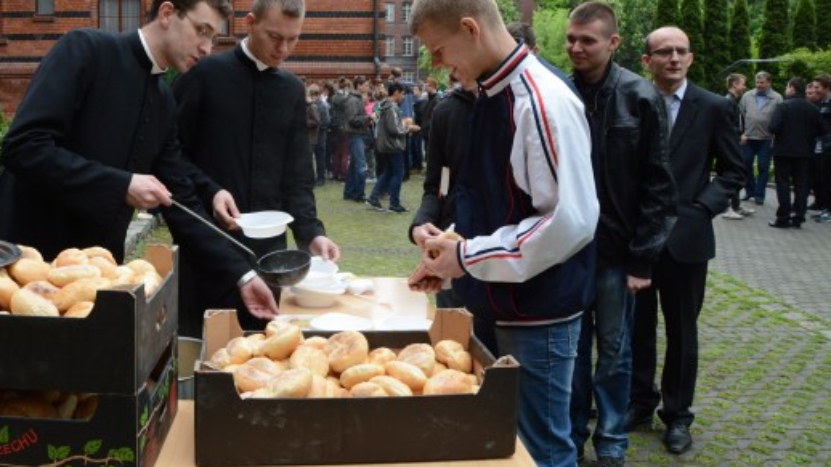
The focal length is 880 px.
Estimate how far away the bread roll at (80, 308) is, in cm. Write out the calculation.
Endpoints: (63, 312), (90, 312)
True span ≈ 5.8 cm
Span in pixels = 90 - 63 = 27 px
Distance = focal length · true span / span in pixels = 880 · 5.8 / 27 = 189.0 cm
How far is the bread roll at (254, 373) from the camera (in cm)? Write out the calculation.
Endpoints: (235, 385), (279, 365)
True span ≈ 11.2 cm
Span in pixels = √((279 - 235)² + (385 - 365)²) = 48 px
Distance = focal length · true span / span in pixels = 880 · 11.2 / 48 = 205.3 cm
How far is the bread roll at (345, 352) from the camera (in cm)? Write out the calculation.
Endpoints: (340, 332), (340, 373)
True span ≈ 10.4 cm
Span in pixels = 373 - 332 = 41 px
Distance = focal length · true span / span in pixels = 880 · 10.4 / 41 = 223.2 cm
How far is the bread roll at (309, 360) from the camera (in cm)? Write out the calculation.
Endpoints: (288, 359), (329, 370)
True span ≈ 10.4 cm
Span in pixels = √((329 - 288)² + (370 - 359)²) = 42 px
Distance = focal length · true span / span in pixels = 880 · 10.4 / 42 = 217.9 cm
